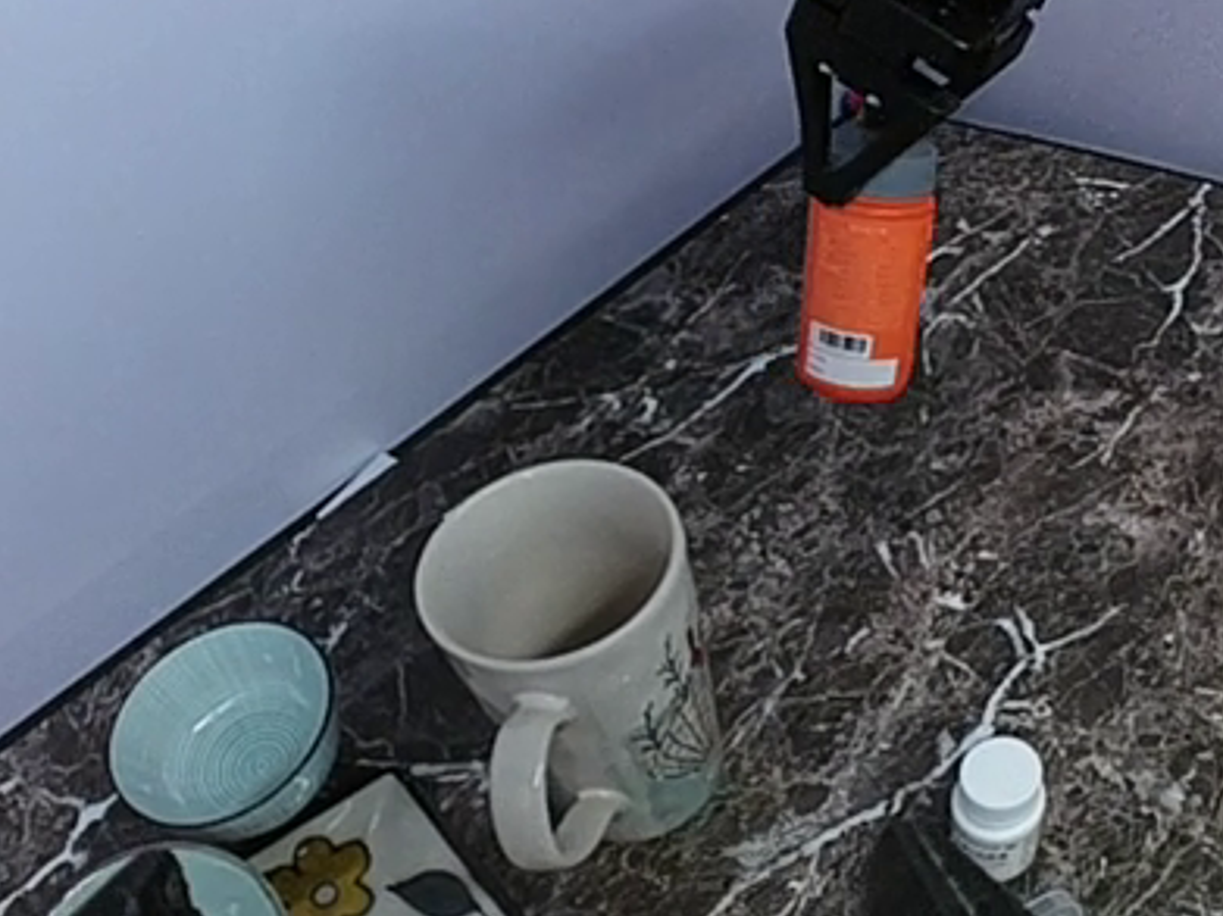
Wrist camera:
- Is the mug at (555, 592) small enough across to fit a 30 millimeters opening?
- No
